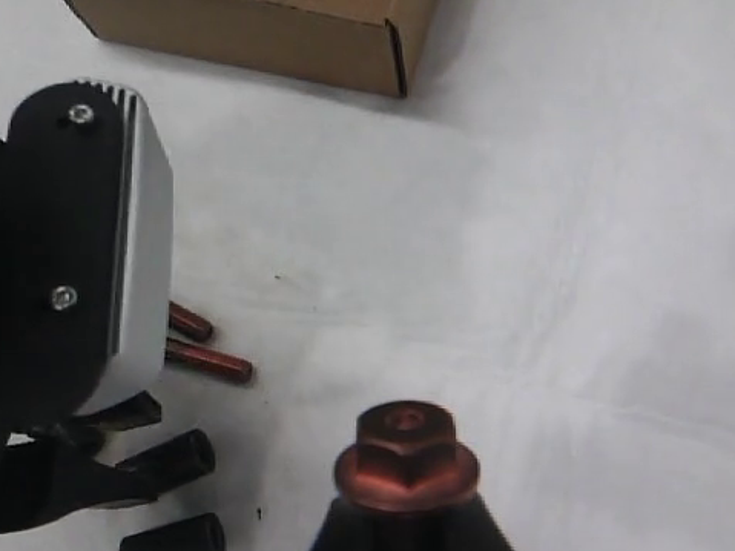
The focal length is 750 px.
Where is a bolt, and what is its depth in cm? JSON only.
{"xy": [408, 453], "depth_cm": 9.6}
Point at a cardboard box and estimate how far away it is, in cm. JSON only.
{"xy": [258, 22], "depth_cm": 28.9}
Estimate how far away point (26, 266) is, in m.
0.161
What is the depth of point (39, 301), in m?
0.159
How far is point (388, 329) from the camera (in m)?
0.293
